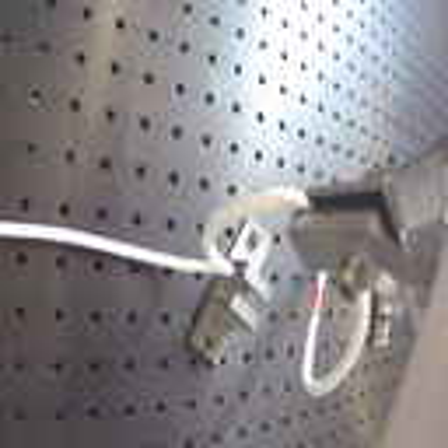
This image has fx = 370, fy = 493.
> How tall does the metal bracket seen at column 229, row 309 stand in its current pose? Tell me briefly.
Its top is 2.9 centimetres up.
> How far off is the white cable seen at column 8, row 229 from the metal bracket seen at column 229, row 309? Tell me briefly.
About 15.0 centimetres, straight-line.
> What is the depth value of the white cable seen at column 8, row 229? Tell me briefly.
Roughly 18.4 centimetres from the viewpoint.
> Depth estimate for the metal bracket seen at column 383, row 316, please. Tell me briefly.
Roughly 38.9 centimetres from the viewpoint.
